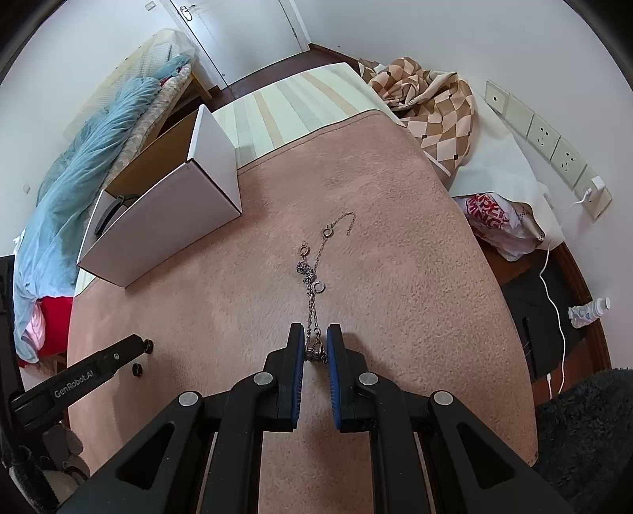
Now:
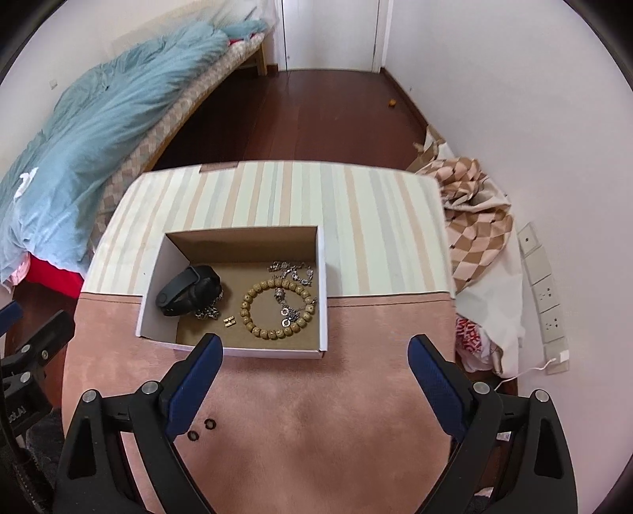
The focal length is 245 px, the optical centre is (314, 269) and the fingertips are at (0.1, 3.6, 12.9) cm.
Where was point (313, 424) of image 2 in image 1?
[243, 294]
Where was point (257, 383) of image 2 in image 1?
[183, 274]
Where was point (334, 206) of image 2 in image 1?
[246, 113]
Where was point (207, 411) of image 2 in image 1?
[144, 329]
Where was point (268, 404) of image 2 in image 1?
[193, 291]
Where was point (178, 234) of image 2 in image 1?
[109, 185]
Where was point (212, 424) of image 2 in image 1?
[149, 347]
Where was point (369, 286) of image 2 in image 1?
[283, 138]
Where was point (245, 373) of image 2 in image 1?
[173, 270]
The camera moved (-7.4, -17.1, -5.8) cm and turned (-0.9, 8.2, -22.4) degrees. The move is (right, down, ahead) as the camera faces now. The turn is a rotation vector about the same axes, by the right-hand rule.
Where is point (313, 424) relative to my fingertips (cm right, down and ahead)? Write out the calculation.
Same point in image 1: (243, 294)
Lens distortion: too large to triangulate
Estimated depth ≈ 21.6 cm
Right of the camera ≈ -0.2 cm
Down from the camera ≈ 16.1 cm
From the fingertips = (right, down, depth) - fingertips = (-0.2, 16.1, 21.6) - (0.1, 3.6, 12.9) = (-0.3, 12.5, 8.7) cm
Between the fingers? no
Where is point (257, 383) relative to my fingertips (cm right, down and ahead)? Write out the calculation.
Same point in image 1: (183, 274)
Lens distortion: too large to triangulate
Estimated depth ≈ 23.5 cm
Right of the camera ≈ -6.1 cm
Down from the camera ≈ 12.2 cm
From the fingertips = (right, down, depth) - fingertips = (-6.1, 12.2, 23.5) - (0.1, 3.6, 12.9) = (-6.2, 8.6, 10.6) cm
Between the fingers? no
